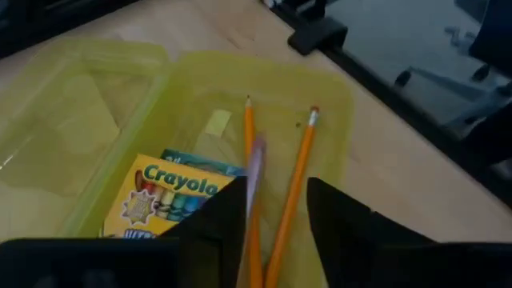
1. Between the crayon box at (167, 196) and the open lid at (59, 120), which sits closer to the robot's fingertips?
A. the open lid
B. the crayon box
B
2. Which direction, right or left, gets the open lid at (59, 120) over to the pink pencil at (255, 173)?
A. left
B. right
B
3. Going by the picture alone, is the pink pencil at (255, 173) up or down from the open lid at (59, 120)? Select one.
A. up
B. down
B
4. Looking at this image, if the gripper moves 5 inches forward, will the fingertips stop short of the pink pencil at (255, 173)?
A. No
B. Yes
A
